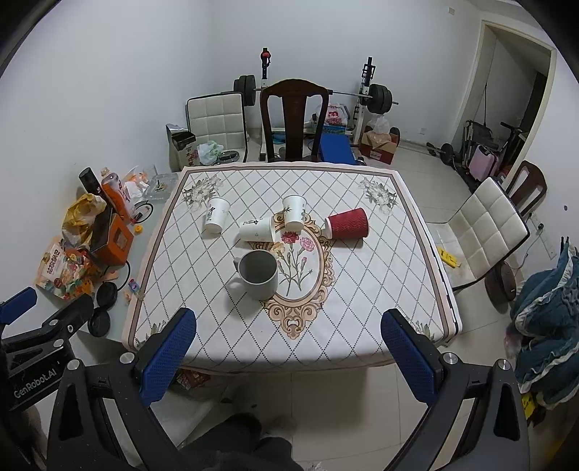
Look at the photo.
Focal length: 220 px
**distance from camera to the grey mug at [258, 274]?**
approximately 51.6 cm

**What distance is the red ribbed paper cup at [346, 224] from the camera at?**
approximately 58.8 cm

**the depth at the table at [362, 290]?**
approximately 54.7 cm

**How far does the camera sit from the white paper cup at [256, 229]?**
approximately 58.0 cm

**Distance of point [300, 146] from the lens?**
approximately 138.4 cm

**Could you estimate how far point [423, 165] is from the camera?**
approximately 225.6 cm

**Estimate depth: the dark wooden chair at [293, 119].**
approximately 126.4 cm

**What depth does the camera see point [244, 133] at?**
approximately 141.1 cm

